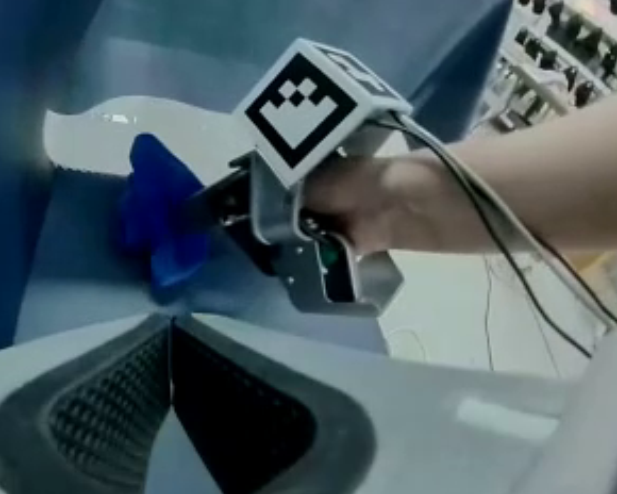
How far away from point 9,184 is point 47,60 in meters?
0.100

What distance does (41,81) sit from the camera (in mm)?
154

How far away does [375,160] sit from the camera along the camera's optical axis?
0.210 meters

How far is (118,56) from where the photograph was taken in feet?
0.883

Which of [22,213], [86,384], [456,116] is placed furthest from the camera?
[456,116]

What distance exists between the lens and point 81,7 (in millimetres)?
154

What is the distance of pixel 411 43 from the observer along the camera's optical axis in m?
0.404

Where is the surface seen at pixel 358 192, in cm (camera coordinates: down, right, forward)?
(-3.2, 3.1, 20.7)

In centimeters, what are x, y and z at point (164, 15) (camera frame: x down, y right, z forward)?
(-24.0, -13.2, 25.6)

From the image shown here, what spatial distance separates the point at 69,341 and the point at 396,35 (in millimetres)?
466

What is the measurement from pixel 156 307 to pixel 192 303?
0.113 ft

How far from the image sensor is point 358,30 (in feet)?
1.175

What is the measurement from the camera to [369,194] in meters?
0.207

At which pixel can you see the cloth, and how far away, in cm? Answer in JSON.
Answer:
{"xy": [156, 213], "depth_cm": 26.7}

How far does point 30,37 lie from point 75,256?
0.195m

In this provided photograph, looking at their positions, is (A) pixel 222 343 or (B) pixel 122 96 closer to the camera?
(A) pixel 222 343

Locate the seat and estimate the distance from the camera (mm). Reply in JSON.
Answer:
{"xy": [84, 273], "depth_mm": 240}

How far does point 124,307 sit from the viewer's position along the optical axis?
0.251 meters

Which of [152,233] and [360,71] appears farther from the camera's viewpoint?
[152,233]
